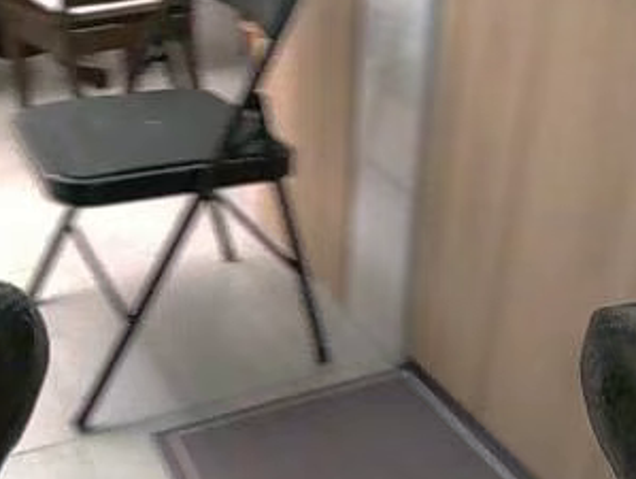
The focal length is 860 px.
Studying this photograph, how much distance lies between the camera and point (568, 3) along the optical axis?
3.324 feet

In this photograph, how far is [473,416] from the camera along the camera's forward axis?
4.418 feet

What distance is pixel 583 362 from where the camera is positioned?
11.1 centimetres

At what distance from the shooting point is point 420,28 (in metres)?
1.261

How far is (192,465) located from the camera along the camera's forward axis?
4.041ft

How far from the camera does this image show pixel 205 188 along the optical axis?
127.0 centimetres

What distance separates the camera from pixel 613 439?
102 millimetres

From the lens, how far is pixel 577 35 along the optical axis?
1.010m

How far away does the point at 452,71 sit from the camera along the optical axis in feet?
4.002
